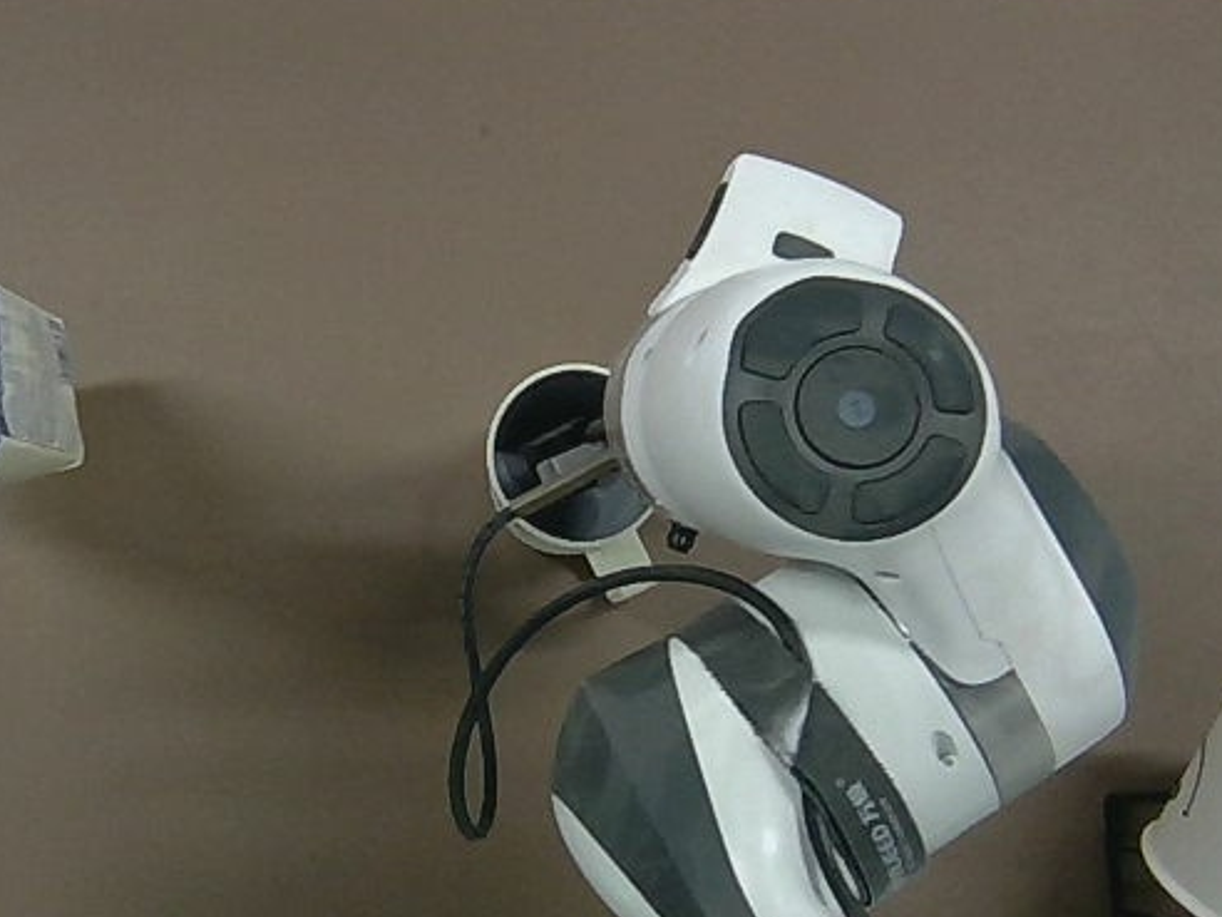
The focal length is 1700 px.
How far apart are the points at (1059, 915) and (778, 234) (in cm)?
43.2
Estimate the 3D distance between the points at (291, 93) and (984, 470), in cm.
53.0
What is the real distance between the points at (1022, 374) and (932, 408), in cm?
45.6
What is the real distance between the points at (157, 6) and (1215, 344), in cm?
56.9
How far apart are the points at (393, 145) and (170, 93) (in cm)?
11.9
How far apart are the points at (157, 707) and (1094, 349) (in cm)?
50.8
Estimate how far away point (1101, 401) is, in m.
0.86
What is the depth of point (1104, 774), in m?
0.84
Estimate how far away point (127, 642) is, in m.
0.85
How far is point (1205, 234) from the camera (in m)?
0.87
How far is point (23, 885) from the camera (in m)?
0.84
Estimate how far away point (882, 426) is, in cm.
43.9
